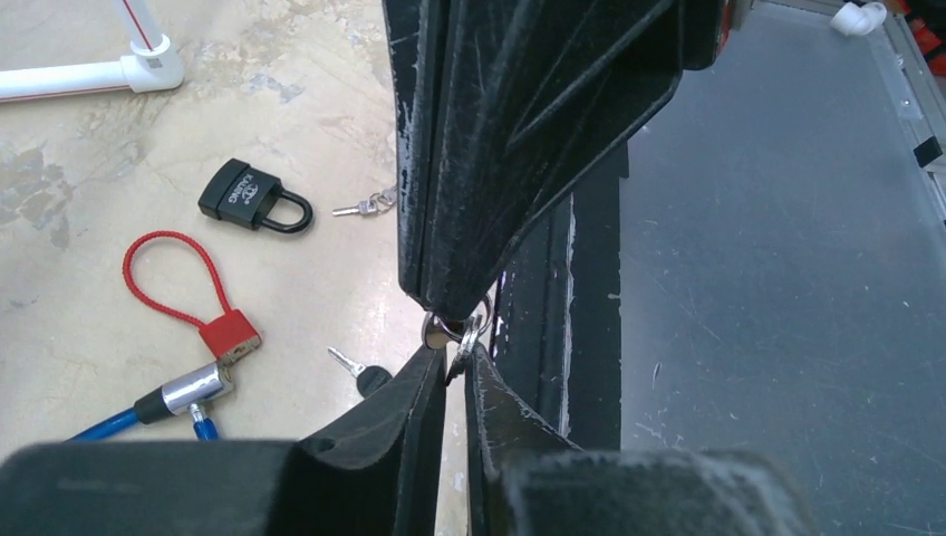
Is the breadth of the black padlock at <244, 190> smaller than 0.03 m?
No.

